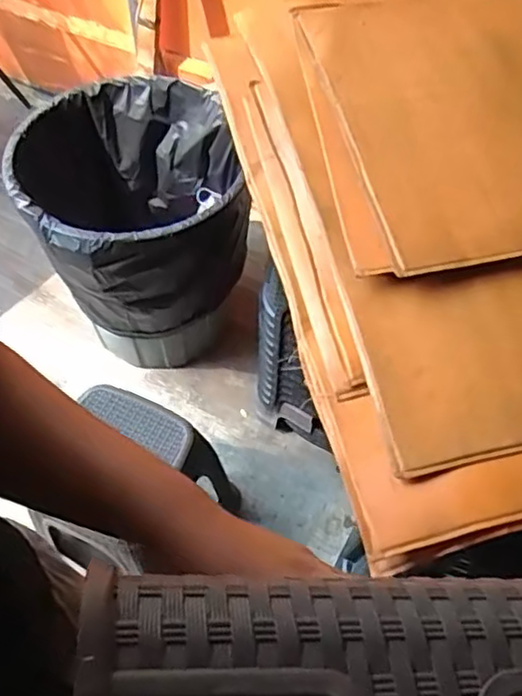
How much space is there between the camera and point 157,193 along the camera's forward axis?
1.577 metres

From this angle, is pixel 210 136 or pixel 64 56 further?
pixel 64 56

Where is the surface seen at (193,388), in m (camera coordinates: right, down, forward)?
(-0.181, 0.109, 1.667)

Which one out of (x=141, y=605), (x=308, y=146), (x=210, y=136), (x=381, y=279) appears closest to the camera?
(x=141, y=605)

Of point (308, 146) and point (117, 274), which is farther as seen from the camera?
point (117, 274)

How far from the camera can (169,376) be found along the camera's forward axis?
167.8cm

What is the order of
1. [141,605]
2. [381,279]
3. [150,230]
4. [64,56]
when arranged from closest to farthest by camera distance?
[141,605], [381,279], [150,230], [64,56]

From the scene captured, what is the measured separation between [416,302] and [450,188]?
0.443ft

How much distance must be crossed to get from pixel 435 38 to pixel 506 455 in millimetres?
533

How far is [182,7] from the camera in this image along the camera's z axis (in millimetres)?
1543

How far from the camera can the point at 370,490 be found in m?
0.676

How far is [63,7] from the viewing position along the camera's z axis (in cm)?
174.6

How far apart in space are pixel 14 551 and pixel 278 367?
879 mm

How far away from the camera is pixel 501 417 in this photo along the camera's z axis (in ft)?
2.184

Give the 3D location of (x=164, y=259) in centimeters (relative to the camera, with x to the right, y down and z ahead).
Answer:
(-21.0, -19.1, 134.4)

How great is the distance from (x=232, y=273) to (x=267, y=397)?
0.344 meters

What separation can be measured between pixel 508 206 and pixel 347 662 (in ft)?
2.034

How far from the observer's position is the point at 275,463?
1.613 meters

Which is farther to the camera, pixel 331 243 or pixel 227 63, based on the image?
pixel 227 63

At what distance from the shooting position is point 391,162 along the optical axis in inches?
29.23

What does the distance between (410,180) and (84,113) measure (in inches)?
37.20

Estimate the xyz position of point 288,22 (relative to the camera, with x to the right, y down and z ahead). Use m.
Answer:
(0.040, -0.473, 0.902)

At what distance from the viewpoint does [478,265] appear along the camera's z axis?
0.726m
